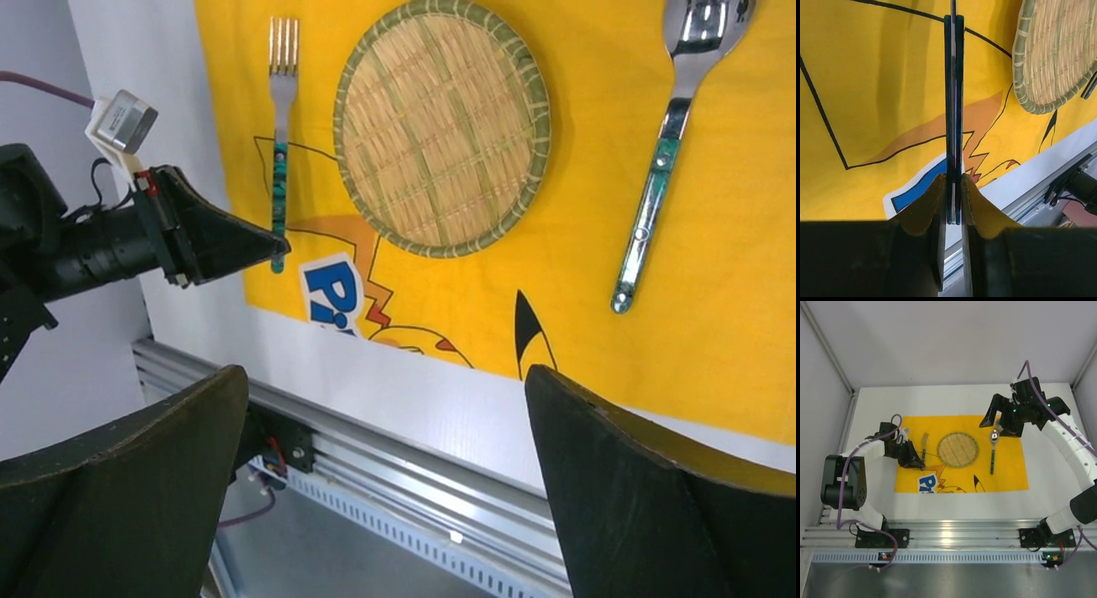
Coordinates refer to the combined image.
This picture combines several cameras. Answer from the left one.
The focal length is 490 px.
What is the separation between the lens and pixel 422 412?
0.483 metres

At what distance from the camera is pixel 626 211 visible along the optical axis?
31.3cm

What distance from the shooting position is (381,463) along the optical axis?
543 millimetres

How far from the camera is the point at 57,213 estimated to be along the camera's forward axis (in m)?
0.377

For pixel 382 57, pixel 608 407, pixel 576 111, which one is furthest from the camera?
pixel 382 57

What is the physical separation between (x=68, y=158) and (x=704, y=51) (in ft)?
2.466

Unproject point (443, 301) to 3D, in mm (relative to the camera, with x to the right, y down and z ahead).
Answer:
(39, -1, 419)

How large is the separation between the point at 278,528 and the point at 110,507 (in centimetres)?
73.9

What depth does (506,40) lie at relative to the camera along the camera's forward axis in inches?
11.92

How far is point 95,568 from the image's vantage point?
0.073 meters

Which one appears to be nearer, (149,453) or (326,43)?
(149,453)

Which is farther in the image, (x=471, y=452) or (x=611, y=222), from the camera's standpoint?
(x=471, y=452)

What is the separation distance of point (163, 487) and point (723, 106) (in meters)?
0.318

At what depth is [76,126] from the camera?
2.200 ft

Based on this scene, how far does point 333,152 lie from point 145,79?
289 mm

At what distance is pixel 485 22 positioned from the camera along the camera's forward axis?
0.305 m

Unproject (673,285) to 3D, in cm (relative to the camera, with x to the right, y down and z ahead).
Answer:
(17.8, -1.1, 31.2)
